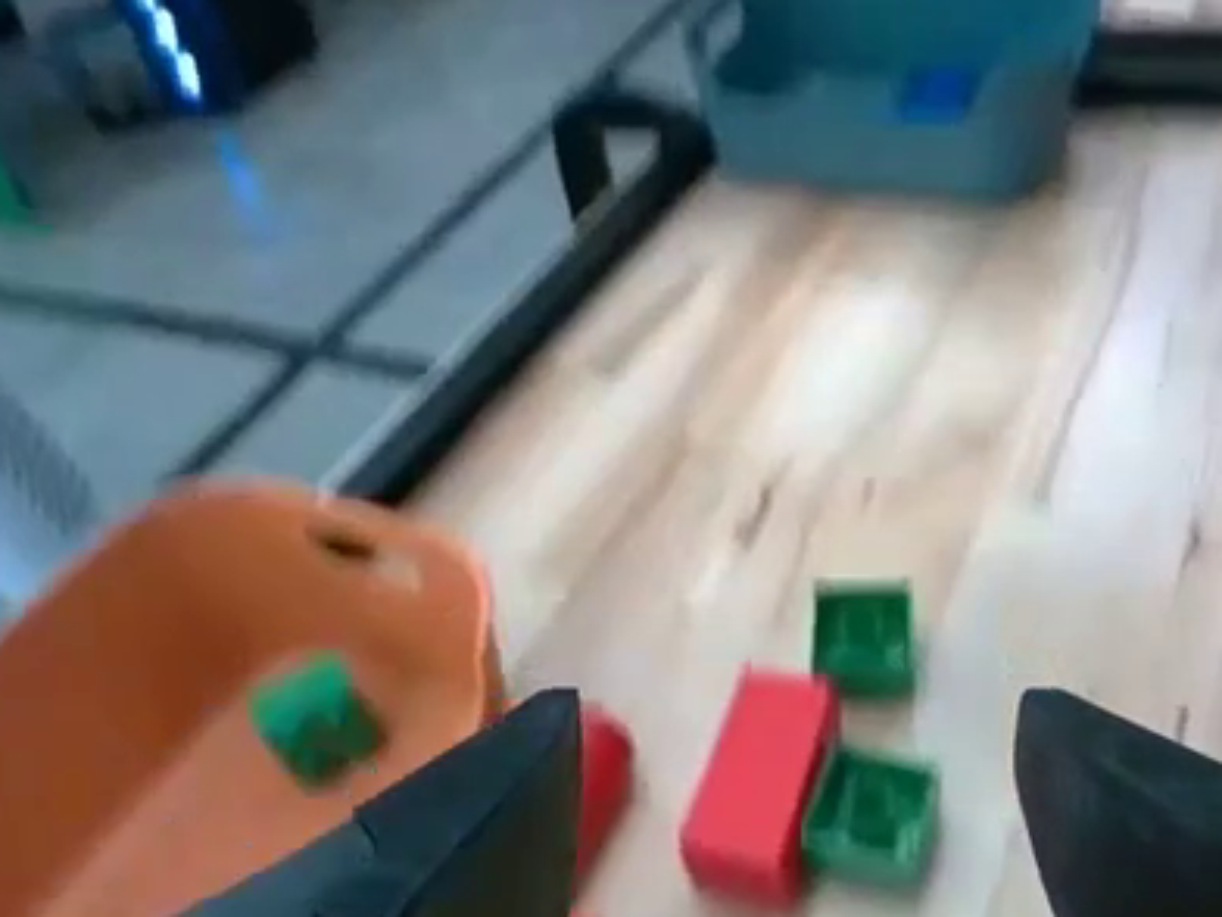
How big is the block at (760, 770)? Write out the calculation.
Real size ≈ 6.5 cm
Edge pixels: (734, 895), (781, 673)
Apparent size = √((781 − 734)² + (895 − 673)²) = 227 px
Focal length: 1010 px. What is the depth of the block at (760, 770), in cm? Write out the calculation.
Depth = focal length × real size ÷ apparent size = 1010 × 6.5 ÷ 227 = 28.9 cm
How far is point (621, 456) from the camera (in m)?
0.43
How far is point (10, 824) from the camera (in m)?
0.30
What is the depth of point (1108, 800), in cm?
8.5
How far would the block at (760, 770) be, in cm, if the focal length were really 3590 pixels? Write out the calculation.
Depth = focal length × real size ÷ apparent size = 3590 × 6.5 ÷ 227 = 102.8 cm
